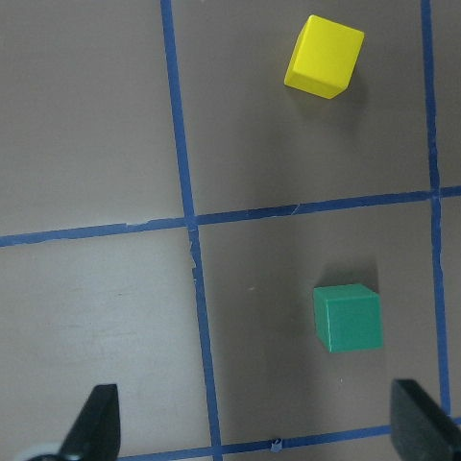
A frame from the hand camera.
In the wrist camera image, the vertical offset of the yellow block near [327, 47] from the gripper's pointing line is 0.187m up.
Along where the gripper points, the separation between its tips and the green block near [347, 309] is 0.233m.
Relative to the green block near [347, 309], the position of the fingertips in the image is lower.
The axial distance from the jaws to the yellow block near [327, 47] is 0.237m.
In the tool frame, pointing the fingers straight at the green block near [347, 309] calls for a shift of 0.101m right and 0.038m down.
